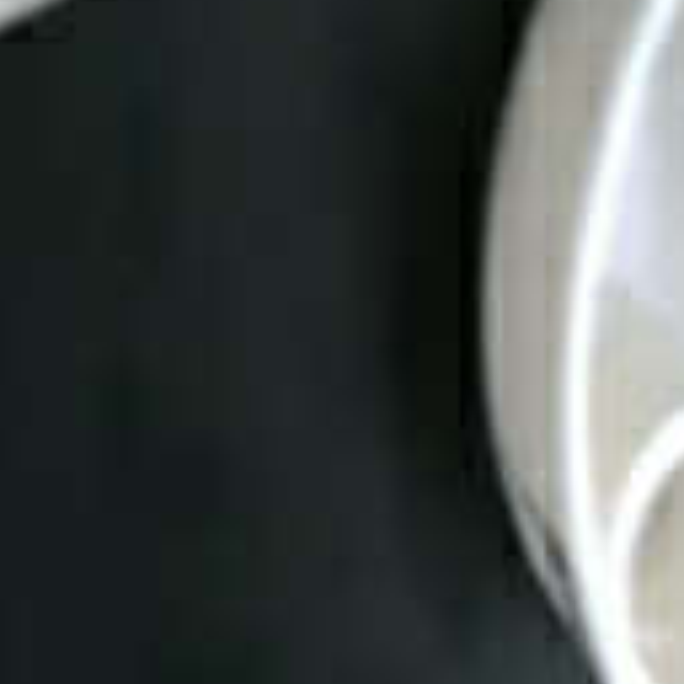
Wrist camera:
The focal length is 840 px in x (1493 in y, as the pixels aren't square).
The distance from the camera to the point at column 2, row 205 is 5.4 in.
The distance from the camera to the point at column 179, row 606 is 6.1 in.
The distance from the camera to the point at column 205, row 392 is 5.9 in.
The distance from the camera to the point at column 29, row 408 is 5.6 in.
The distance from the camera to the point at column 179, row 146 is 5.6 in.
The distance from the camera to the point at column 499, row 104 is 6.0 in.
